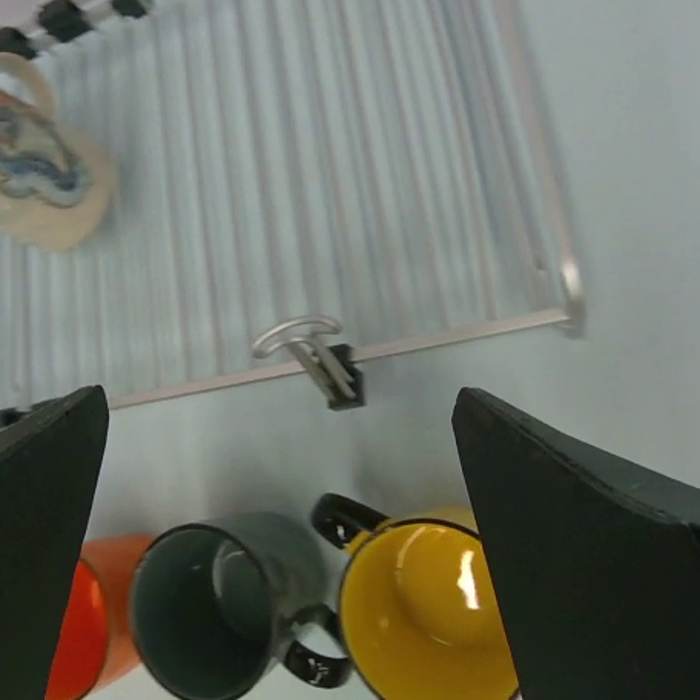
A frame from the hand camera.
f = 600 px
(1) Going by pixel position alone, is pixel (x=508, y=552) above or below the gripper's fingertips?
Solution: below
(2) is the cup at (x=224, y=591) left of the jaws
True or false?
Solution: true
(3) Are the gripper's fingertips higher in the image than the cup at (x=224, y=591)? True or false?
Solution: true
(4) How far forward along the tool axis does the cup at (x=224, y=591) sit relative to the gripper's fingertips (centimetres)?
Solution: 3.3 centimetres
